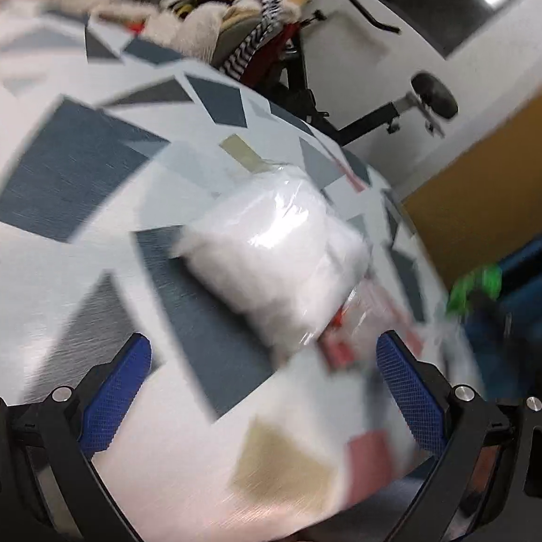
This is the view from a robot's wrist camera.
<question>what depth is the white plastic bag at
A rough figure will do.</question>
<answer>Roughly 6 in.</answer>
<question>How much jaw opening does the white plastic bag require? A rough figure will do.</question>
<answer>It measures about 4 in.</answer>
